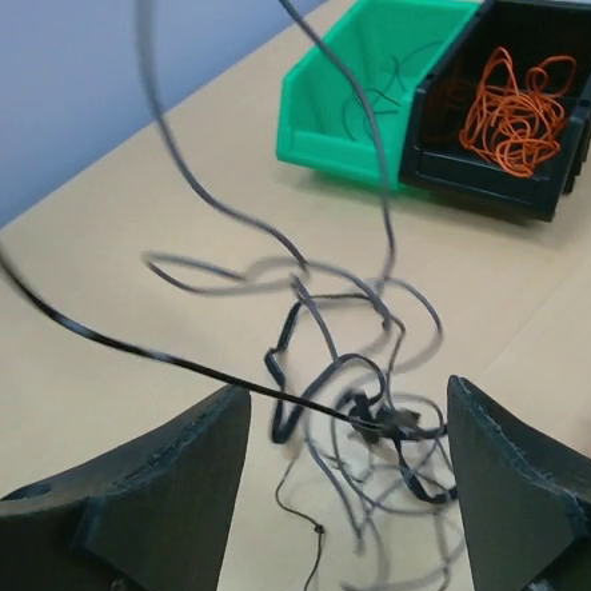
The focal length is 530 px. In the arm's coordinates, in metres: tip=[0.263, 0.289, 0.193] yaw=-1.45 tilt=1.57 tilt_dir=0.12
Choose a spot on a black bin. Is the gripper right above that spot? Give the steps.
Black bin: pixel (536, 30)
Spot straight below the gripper: (427, 562)
Error right in the picture ≈ 0.130 m
Error up in the picture ≈ 0.372 m
Picture right, in the arm's axes = (cos(yaw), sin(yaw)) = (cos(-1.45), sin(-1.45)) = (0.121, -0.993)
Picture up, in the arm's axes = (-sin(yaw), cos(yaw)) = (0.993, 0.121)
Move = error right × picture right + error up × picture up = 0.130 × (0.121, -0.993) + 0.372 × (0.993, 0.121) = (0.385, -0.084) m
Target = tip + move = (0.263, 0.289) + (0.385, -0.084) = (0.648, 0.205) m
Distance to move = √(0.385² + (-0.084)²) = 0.394 m
Lined up (within 0.02 m)? 0.394 ≥ 0.02, so no
